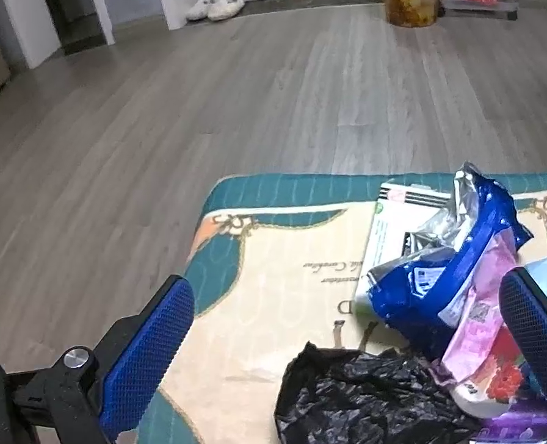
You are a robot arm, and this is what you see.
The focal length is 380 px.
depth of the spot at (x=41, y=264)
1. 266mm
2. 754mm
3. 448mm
2. 754mm
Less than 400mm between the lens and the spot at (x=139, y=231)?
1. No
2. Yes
1. No
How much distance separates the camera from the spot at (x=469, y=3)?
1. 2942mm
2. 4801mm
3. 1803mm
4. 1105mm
4. 1105mm
